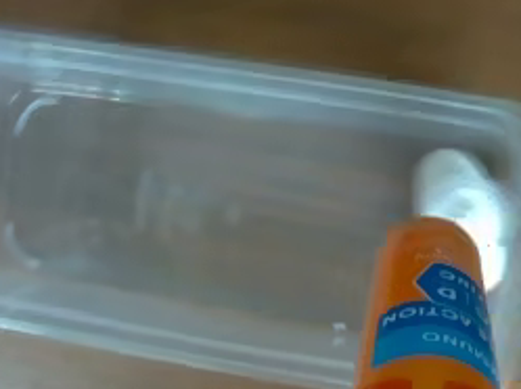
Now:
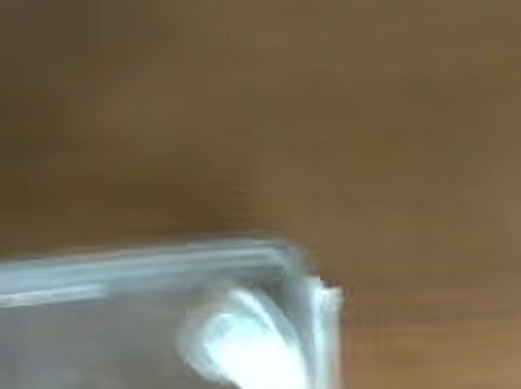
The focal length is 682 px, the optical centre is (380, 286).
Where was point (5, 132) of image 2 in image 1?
out of view
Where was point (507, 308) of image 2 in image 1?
out of view
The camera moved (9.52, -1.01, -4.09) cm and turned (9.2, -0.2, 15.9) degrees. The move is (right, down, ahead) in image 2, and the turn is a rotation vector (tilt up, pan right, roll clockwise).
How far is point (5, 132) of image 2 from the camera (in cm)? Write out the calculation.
Same point in image 1: out of view, so can't triangulate
Estimated depth ≈ 45.7 cm
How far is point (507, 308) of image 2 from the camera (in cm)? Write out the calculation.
Same point in image 1: out of view, so can't triangulate
Estimated depth ≈ 41.5 cm
